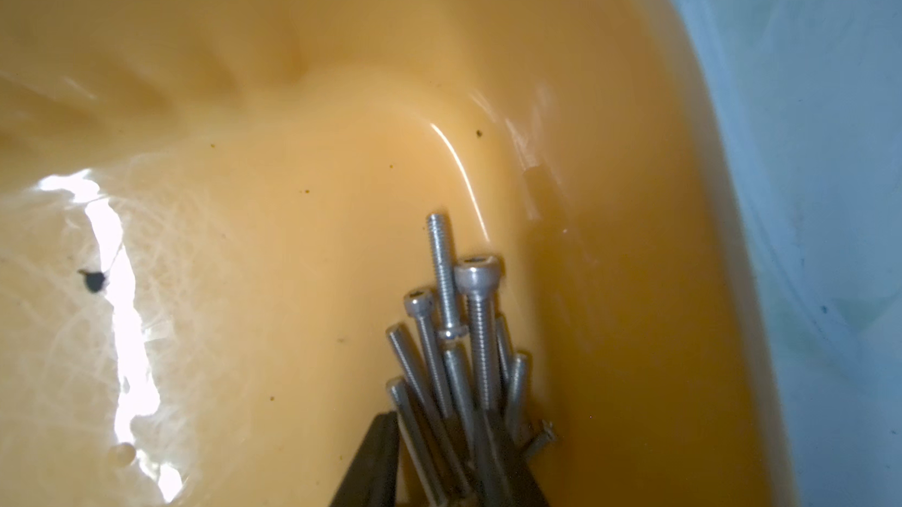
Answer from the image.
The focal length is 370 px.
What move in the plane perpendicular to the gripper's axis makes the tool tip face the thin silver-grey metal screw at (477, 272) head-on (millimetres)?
14 right / 28 up
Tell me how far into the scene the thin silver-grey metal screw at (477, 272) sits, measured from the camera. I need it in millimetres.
104
